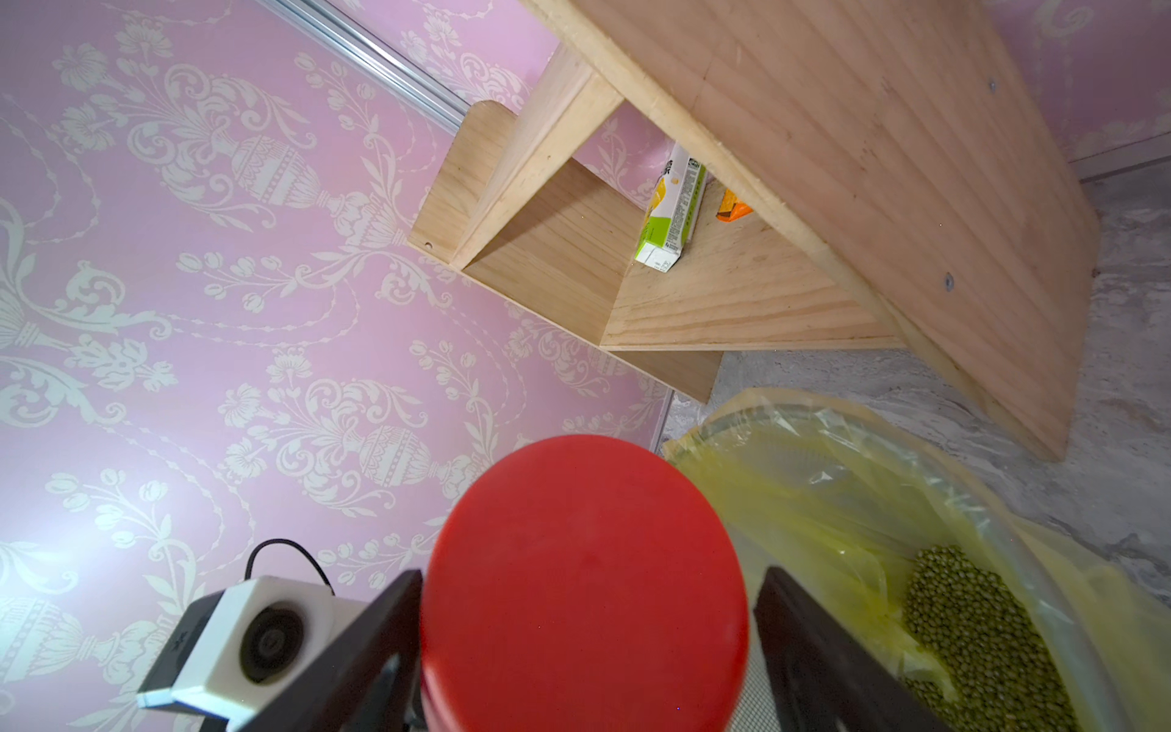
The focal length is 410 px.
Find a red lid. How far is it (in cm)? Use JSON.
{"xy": [587, 606], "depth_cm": 7.6}
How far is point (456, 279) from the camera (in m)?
0.654
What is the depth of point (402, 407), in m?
0.617
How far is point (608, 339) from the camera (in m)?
0.555
